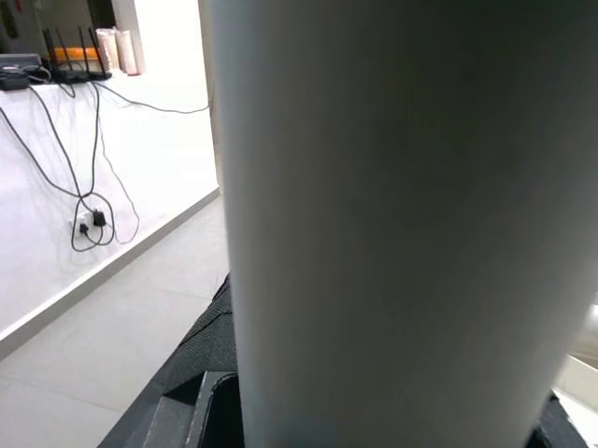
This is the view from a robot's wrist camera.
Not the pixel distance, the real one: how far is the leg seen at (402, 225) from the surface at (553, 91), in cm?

3 cm

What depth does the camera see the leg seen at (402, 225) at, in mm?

73 mm

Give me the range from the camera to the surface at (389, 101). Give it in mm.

67 mm

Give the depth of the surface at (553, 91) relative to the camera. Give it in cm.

6 cm

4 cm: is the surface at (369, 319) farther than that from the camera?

yes

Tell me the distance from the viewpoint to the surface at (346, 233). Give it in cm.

8 cm

